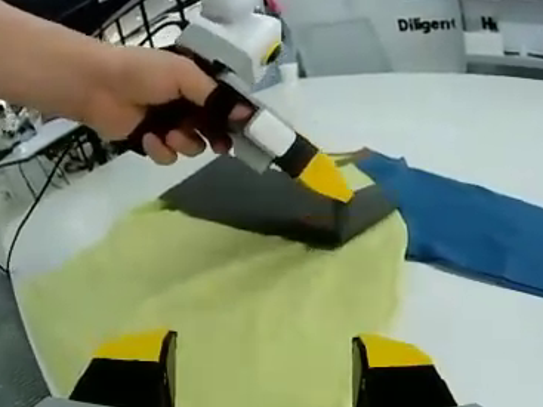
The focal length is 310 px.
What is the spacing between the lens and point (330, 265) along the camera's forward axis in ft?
0.80

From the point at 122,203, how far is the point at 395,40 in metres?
2.63

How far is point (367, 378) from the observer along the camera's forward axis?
0.07m

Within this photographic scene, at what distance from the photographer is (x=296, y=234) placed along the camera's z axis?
0.946ft

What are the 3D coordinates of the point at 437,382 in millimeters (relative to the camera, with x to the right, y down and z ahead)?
(47, 50, 68)

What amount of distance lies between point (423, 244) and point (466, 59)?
1992mm

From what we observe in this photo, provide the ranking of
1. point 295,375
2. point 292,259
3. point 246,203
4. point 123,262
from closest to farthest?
point 295,375, point 292,259, point 123,262, point 246,203

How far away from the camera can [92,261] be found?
32.5 centimetres

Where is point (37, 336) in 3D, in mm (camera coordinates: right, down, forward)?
(-227, 134, 224)

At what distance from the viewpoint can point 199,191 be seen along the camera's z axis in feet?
1.33

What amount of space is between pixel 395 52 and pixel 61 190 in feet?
8.71

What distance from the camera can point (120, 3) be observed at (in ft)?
13.81

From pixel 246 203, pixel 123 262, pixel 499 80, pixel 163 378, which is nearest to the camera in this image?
pixel 163 378

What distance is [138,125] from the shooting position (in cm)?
21.8

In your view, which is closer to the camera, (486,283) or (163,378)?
(163,378)

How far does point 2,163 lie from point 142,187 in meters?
0.59

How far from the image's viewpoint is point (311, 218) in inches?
12.01

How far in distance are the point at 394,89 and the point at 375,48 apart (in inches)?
28.46

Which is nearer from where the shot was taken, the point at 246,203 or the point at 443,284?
the point at 443,284

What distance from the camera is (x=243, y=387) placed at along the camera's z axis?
0.543 feet

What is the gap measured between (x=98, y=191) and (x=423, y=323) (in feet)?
1.91

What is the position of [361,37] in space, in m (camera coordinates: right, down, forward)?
(0.439, -0.783, 1.300)

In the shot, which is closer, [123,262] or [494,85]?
[123,262]
